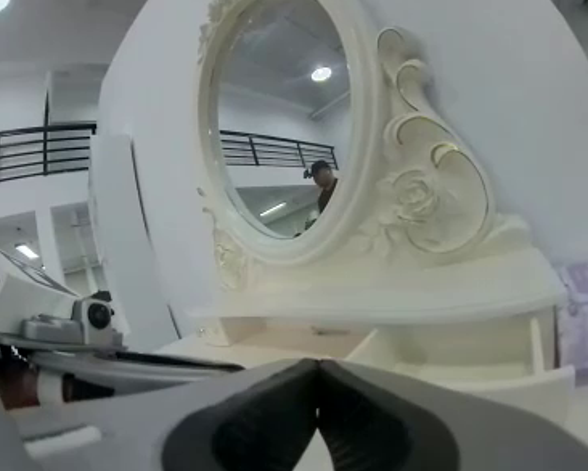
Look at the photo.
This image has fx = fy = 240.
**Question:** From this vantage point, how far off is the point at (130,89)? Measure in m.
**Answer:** 1.308

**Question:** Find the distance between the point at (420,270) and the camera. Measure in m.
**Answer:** 0.302

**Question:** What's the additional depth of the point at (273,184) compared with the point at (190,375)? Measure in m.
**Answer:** 0.452

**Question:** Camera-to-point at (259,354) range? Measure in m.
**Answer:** 0.426

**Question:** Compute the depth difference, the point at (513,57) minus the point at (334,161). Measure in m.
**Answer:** -0.228

